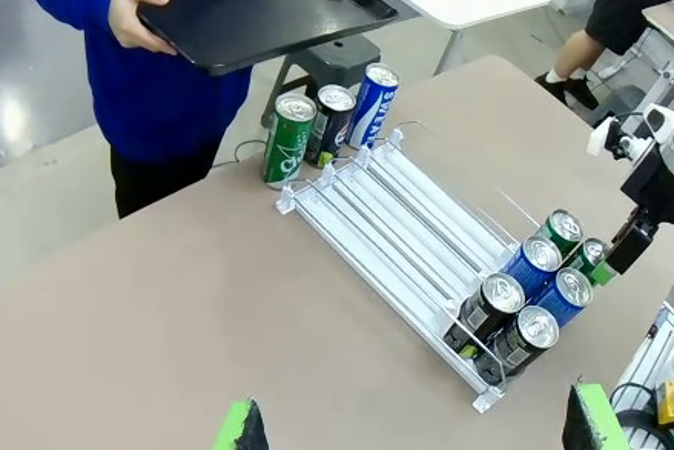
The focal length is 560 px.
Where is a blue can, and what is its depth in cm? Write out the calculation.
Pixel: (536, 261)
Opposite edges: (517, 281), (553, 245)
Apparent span = √((553 - 517)² + (281 - 245)²) = 51 px
Physical span ≈ 6.2 cm
Distance from the camera = focal length × physical span / apparent span = 560 × 6.2 / 51 = 68.1 cm
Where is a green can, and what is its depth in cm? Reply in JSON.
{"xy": [561, 228], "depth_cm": 66.6}
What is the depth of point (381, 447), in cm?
59.0
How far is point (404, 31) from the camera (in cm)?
287.8
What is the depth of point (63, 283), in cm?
58.0
